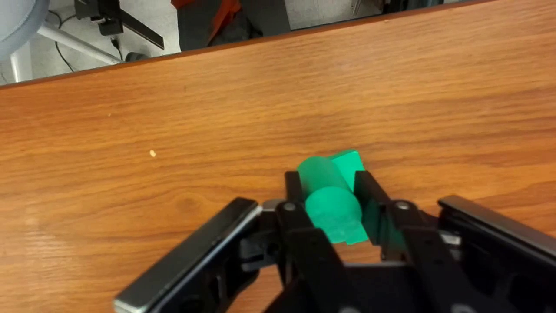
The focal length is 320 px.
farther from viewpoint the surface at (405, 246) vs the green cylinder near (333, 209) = green cylinder near (333, 209)
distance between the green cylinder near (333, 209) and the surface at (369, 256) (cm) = 12
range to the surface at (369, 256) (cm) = 25
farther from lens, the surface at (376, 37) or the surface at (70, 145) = surface at (70, 145)
